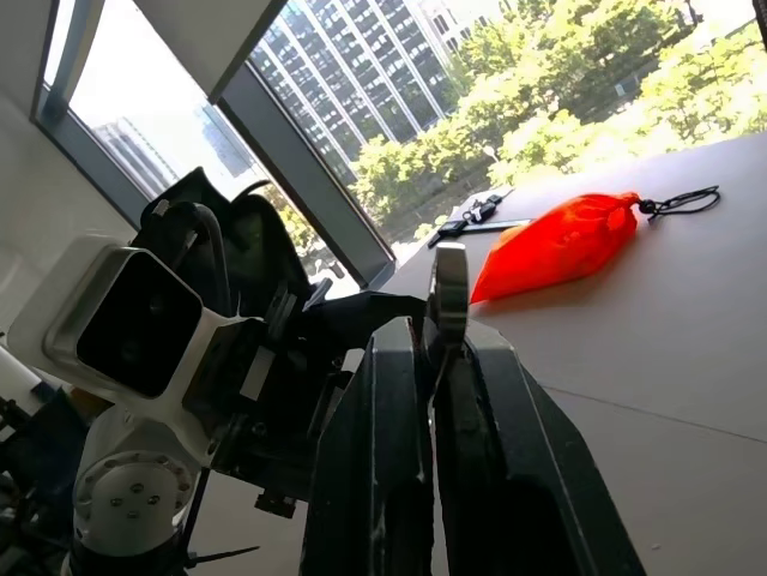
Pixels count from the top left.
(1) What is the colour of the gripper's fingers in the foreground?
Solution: The gripper's fingers are black.
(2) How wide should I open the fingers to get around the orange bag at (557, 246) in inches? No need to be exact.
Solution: 3 in
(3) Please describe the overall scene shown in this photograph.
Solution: The photograph shows a robotic gripper above a pale work surface, on which a bright drawstring bag is lying. Part of another robotic device with a white and black housing appears on the left. Large windows in the background look out onto trees and tall buildings.
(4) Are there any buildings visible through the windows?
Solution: Yes, buildings are visible.
